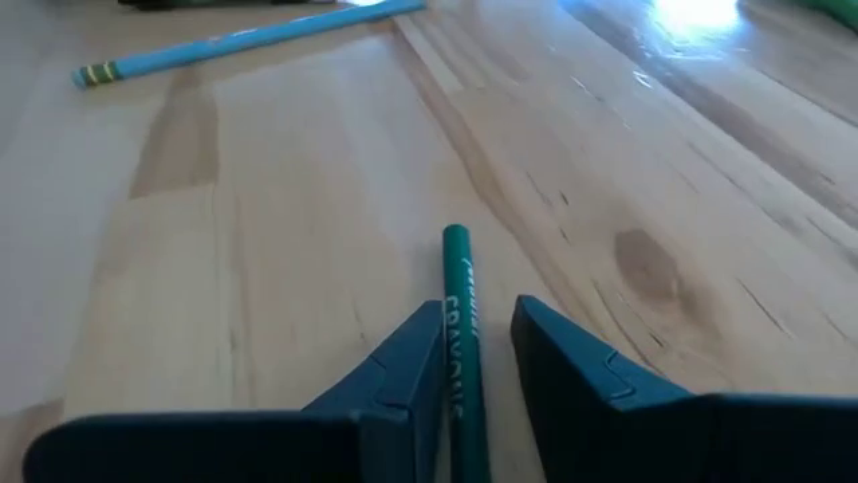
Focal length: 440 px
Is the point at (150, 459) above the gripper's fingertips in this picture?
no
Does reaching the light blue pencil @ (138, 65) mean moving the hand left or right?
left
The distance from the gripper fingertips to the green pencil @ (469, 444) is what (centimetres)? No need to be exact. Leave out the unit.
4
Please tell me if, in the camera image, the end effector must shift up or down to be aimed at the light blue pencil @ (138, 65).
up
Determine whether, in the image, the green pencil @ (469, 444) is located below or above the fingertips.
below
